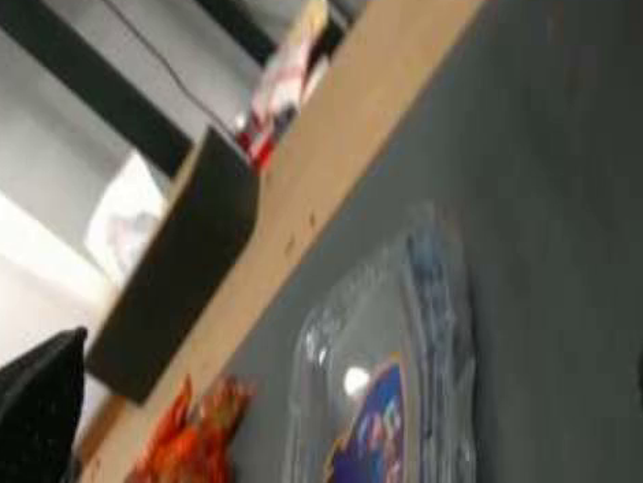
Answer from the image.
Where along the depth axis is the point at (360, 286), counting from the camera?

about 35.2 centimetres

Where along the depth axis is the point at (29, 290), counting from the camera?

about 75.7 centimetres

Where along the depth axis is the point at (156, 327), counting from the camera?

about 69.4 centimetres

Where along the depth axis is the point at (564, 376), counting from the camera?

about 23.9 centimetres

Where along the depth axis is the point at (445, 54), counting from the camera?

about 45.6 centimetres

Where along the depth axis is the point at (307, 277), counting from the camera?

about 49.0 centimetres

